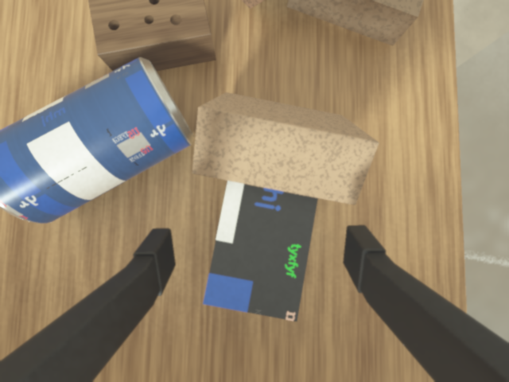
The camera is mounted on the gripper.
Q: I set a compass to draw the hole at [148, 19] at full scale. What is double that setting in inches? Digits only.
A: 0.3
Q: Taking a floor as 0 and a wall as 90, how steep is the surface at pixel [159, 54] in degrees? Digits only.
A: 90
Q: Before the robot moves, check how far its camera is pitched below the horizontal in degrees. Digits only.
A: 85
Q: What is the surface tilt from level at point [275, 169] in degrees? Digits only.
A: 30
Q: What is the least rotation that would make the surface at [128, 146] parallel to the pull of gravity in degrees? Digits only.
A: 44
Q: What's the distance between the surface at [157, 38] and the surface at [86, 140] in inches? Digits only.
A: 3.7
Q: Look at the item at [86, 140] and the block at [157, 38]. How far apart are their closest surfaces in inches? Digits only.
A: 0.5
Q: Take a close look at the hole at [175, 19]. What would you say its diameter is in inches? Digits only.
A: 0.3
